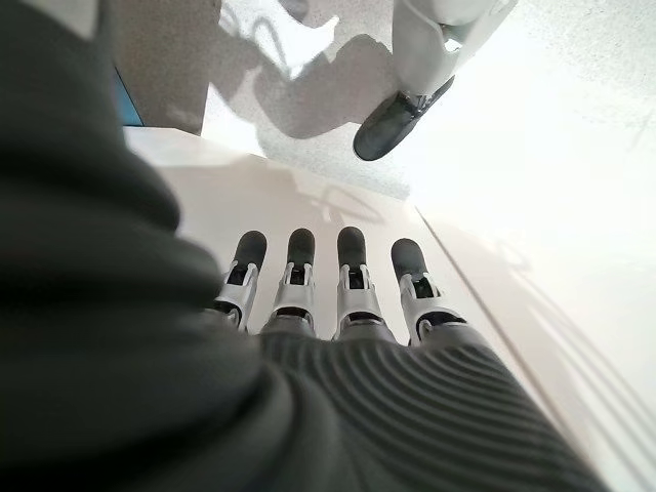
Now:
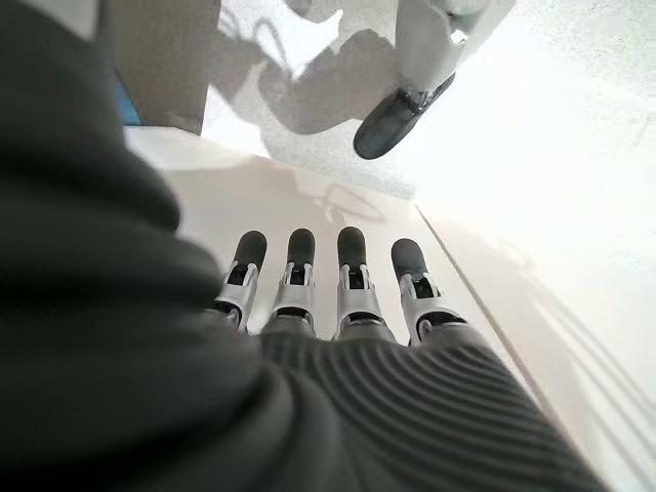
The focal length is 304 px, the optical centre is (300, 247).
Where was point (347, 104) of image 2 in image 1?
[347, 105]
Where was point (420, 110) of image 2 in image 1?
[420, 112]
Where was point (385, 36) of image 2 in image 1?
[382, 41]
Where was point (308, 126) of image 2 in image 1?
[307, 127]
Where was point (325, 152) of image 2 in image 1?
[324, 153]
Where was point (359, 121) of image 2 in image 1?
[358, 123]
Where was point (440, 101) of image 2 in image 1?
[438, 105]
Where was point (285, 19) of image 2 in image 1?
[283, 24]
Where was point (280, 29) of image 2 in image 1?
[279, 32]
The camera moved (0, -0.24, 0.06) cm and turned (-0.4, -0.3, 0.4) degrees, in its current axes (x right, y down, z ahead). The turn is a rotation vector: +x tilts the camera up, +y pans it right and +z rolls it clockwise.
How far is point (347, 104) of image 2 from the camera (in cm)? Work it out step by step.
Same point in image 1: (347, 105)
Lens distortion: small
Corrected for the turn = (347, 105) rotated by (0.4, 0.3, -0.4) degrees = (348, 102)
Disparity in y = 102 − 104 = -2 px, too small to triangulate
Depth by eye ≈ 49.7 cm
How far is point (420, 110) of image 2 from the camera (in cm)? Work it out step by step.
Same point in image 1: (420, 112)
Lens distortion: small
Corrected for the turn = (420, 112) rotated by (0.4, 0.3, -0.4) degrees = (421, 108)
Disparity in y = 108 − 110 = -2 px, too small to triangulate
Depth by eye ≈ 45.5 cm
